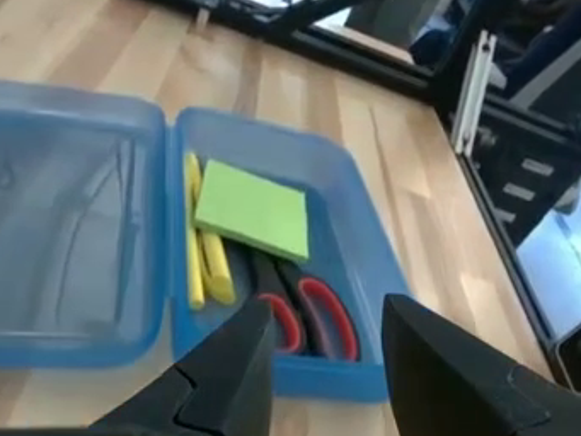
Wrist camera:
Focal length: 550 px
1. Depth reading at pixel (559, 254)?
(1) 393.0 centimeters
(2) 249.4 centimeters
(2) 249.4 centimeters
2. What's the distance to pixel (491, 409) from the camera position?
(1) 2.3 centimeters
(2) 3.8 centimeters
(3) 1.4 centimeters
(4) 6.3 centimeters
(4) 6.3 centimeters
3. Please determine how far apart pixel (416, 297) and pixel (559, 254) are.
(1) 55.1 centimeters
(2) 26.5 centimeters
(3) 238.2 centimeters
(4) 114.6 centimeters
(3) 238.2 centimeters
